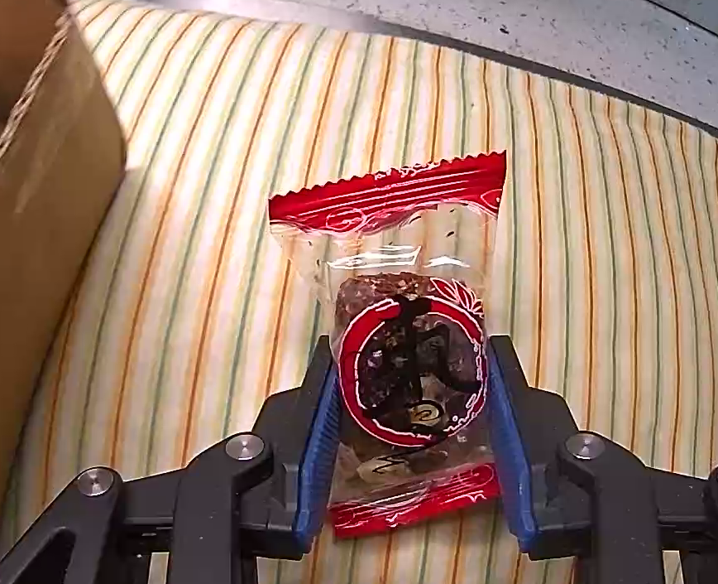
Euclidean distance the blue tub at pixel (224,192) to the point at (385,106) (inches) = not visible
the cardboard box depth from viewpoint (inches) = 2.9
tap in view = nope
